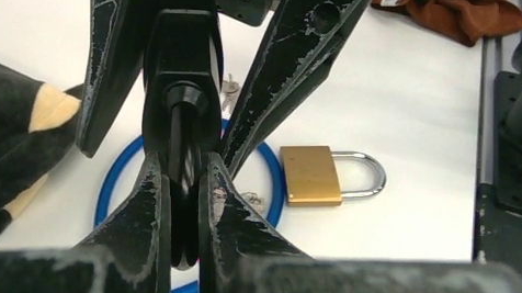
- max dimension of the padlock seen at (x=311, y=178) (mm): 102
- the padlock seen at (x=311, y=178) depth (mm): 457
